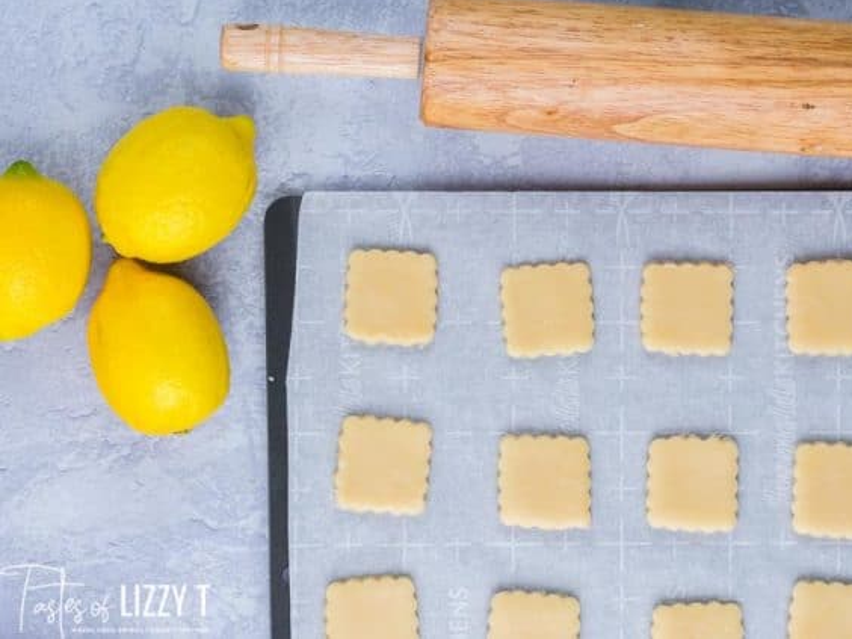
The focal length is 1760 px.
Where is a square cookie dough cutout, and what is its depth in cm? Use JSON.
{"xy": [692, 484], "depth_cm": 84.9}
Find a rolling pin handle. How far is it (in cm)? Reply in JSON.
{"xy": [317, 52], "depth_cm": 75.4}
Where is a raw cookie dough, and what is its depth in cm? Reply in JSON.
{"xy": [382, 466], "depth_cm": 84.9}
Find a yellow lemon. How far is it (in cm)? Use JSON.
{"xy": [156, 351], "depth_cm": 78.8}
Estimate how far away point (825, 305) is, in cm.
84.5
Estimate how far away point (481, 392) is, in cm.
85.2
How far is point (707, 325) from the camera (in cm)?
84.8
